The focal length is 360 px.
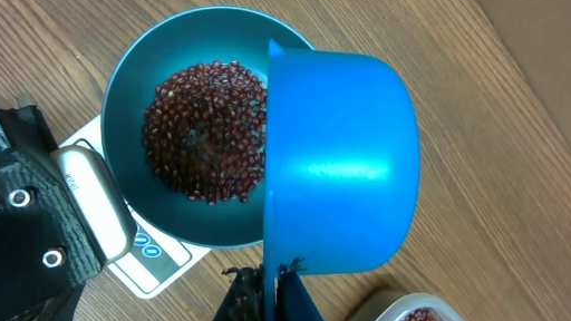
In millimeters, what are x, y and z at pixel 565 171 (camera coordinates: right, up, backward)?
(357, -13, -465)

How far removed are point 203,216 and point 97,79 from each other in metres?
0.158

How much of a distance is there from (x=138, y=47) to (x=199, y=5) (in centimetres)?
12.7

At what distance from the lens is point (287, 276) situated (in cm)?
8.5

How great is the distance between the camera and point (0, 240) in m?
0.102

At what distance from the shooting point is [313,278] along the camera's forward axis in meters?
0.380

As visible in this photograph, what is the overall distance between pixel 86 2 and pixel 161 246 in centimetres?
22.6

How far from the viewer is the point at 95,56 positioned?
31.4 centimetres

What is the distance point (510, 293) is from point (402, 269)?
159mm

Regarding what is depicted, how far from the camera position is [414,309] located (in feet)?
1.081

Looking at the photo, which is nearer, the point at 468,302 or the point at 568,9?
the point at 568,9

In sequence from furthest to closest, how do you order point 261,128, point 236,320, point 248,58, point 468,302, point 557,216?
point 557,216, point 468,302, point 261,128, point 248,58, point 236,320

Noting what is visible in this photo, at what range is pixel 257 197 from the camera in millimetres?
312

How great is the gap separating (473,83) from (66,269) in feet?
1.441

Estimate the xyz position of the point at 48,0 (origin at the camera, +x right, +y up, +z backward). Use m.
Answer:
(-0.204, 0.138, -0.302)

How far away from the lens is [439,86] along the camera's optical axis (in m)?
0.408

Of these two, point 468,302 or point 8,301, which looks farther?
point 468,302

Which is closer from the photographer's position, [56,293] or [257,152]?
[56,293]

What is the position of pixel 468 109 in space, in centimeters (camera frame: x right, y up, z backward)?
(21.2, 5.9, -42.0)

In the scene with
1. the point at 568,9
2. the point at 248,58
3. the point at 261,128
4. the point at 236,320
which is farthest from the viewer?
the point at 568,9

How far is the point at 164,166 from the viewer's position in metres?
0.291

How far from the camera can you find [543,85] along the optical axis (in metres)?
0.436

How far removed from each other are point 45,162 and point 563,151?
1.814ft
